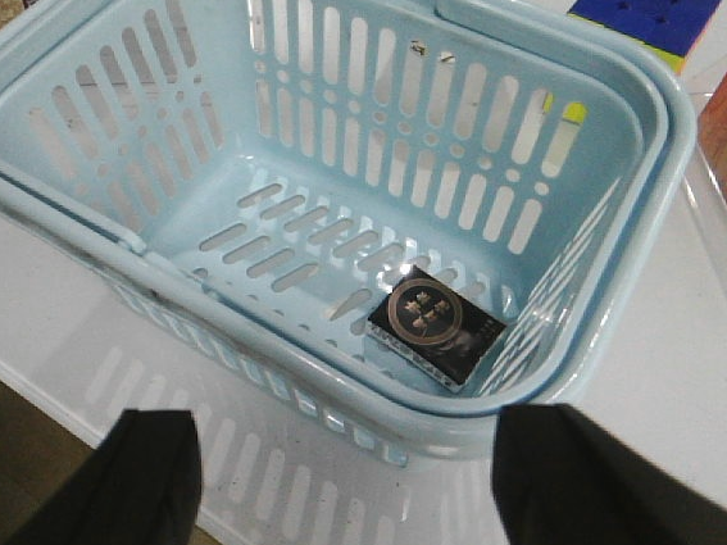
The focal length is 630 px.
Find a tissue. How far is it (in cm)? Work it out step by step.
Position in the image: (436, 323)
Edges: (387, 295), (479, 358)
Span in the image = sqrt((479 - 387)^2 + (358 - 295)^2) = 112 px
Real span: about 7.0 cm
Depth = focal length * real span / span in the image = 630 * 7.0 / 112 = 39.4 cm
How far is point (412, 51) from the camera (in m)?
0.364
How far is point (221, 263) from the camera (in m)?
0.458
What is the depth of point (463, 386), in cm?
38.7
